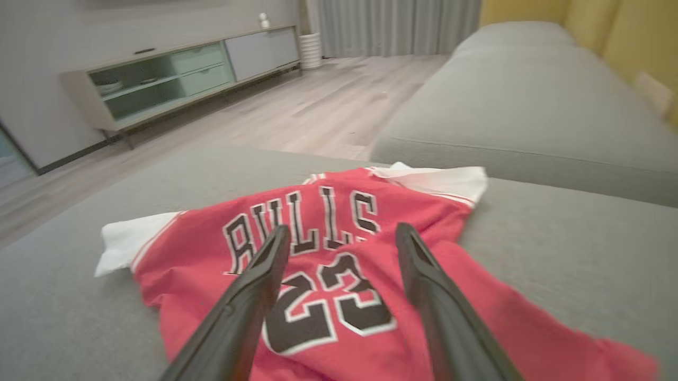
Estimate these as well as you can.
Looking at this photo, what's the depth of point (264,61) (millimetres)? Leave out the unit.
2436
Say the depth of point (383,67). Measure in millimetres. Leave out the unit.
2776
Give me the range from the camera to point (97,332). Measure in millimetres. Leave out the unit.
210
